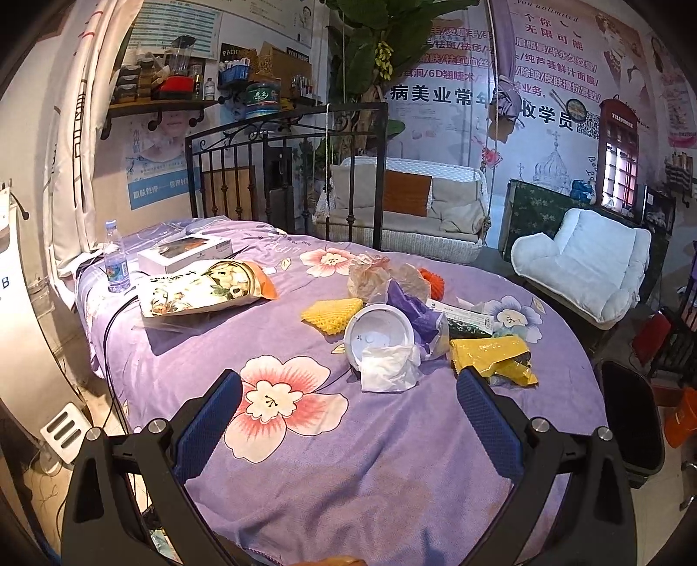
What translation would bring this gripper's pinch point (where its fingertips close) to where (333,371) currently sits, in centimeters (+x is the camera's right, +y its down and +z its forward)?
(-2.1, 7.1, 21.9)

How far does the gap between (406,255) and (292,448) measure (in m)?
0.565

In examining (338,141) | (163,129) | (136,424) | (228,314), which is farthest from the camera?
(338,141)

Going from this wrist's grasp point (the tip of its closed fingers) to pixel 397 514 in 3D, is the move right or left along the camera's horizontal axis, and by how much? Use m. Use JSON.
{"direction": "right", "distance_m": 0.044}

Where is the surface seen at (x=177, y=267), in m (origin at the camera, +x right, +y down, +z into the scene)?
(-0.433, -0.063, 0.572)

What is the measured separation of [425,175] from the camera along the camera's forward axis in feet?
5.993

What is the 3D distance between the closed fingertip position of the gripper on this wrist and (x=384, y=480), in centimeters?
16.7

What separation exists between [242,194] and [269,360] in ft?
4.032

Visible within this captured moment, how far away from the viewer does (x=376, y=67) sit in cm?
161.1

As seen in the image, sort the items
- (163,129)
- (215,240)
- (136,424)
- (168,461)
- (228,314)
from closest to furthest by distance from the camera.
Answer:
(168,461) < (136,424) < (228,314) < (215,240) < (163,129)

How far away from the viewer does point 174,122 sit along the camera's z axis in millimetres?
1146

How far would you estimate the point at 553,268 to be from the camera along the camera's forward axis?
43.64 inches

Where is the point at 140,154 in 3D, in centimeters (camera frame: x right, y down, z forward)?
(-118.7, -78.8, 101.6)

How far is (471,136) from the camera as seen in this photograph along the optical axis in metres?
2.103

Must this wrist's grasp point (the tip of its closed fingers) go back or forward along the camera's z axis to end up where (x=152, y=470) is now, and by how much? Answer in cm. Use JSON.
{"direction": "back", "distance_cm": 8.7}

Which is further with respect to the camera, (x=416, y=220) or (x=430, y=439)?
(x=416, y=220)

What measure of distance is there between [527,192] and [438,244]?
1.198 metres

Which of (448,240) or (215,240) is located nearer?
(215,240)

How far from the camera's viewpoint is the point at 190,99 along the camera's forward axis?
1.048 m

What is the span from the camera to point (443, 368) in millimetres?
356

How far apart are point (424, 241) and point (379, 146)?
2.345 ft

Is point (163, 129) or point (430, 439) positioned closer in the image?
point (430, 439)

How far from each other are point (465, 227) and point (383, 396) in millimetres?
1440

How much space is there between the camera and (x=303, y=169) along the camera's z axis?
2441mm

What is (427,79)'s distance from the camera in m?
1.975

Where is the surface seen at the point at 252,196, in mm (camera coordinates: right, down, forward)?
(-510, -511, 1285)

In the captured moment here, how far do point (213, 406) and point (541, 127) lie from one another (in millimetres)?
3030
